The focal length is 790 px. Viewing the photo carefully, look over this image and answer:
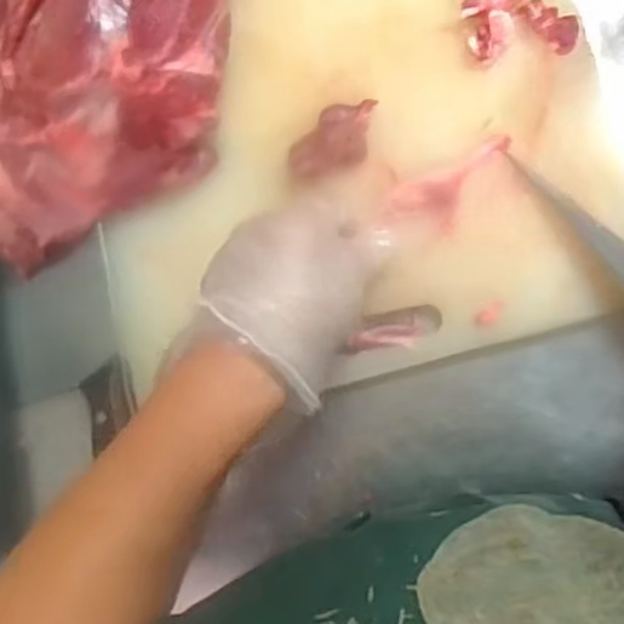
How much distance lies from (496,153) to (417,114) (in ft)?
0.179

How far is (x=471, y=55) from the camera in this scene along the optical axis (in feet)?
1.514

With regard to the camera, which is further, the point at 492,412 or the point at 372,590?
the point at 492,412

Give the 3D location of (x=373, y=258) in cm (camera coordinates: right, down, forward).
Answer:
(3.6, -3.1, 44.4)

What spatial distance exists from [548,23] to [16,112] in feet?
1.116

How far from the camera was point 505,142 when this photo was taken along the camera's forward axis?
457 millimetres

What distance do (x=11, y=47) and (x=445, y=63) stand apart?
0.872ft

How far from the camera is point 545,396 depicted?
1.505 ft

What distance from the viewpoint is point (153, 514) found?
0.359 meters

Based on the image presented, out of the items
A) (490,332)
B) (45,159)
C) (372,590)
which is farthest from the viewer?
(45,159)

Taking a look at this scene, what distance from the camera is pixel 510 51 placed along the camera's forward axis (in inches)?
18.07

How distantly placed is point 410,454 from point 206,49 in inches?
10.82

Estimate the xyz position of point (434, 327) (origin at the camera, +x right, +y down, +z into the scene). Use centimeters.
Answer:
(7.5, 0.9, 47.1)

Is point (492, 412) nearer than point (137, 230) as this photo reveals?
Yes

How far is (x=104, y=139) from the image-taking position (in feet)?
1.641

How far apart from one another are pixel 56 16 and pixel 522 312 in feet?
1.057

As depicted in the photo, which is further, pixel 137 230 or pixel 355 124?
pixel 137 230

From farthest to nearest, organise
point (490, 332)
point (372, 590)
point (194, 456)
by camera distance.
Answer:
point (490, 332) → point (194, 456) → point (372, 590)

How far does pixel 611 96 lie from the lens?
0.450m

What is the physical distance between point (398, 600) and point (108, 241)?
13.34 inches

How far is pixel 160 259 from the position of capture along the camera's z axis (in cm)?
52.2

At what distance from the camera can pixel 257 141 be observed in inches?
19.77

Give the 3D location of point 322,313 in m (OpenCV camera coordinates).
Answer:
(0.007, 0.000, 0.384)
